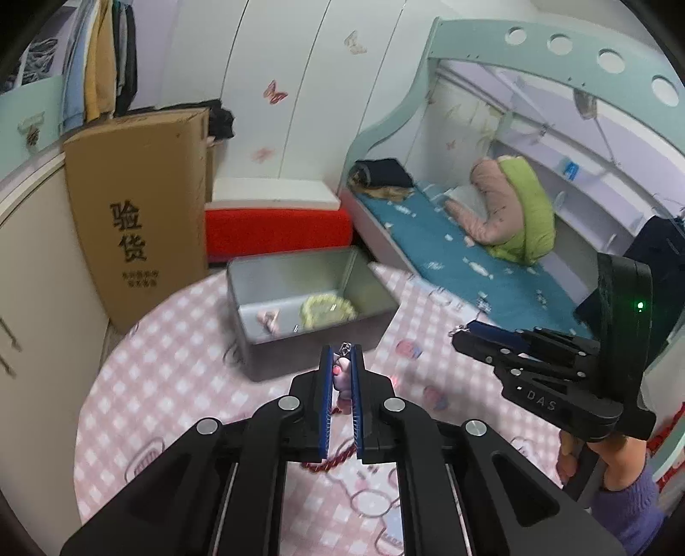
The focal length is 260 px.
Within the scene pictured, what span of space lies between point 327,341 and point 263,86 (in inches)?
54.49

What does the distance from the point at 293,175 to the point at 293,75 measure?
0.608 m

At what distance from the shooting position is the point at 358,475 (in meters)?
0.178

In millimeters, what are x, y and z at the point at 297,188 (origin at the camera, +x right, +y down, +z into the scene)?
(-251, -536, 1359)

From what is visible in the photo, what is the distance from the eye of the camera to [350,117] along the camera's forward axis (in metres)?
1.299

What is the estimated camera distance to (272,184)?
1335mm

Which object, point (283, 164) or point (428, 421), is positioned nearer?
point (428, 421)

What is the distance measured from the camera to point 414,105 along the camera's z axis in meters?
1.307

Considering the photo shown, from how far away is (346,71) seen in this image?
3.546ft

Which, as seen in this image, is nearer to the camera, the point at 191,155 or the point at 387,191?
the point at 191,155

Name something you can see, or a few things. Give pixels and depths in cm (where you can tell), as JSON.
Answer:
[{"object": "tall cardboard carton", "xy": [137, 223], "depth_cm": 60.9}, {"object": "pink checked cloth", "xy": [163, 385], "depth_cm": 18.7}, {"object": "small pink charm", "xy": [341, 377], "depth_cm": 11.1}, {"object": "grey metal box", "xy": [300, 342], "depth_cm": 20.4}, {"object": "yellow-green bead bracelet", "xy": [328, 309]}]

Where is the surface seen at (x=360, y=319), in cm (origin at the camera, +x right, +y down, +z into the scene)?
(1.4, 2.8, 22.3)

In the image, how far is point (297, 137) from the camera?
129.3 cm

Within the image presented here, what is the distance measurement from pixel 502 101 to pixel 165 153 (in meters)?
2.151

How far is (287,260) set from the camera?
0.263 metres

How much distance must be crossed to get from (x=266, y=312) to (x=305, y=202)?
1085 mm

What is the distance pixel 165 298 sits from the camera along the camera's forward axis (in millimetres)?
829

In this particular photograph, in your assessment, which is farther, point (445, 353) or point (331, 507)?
point (445, 353)
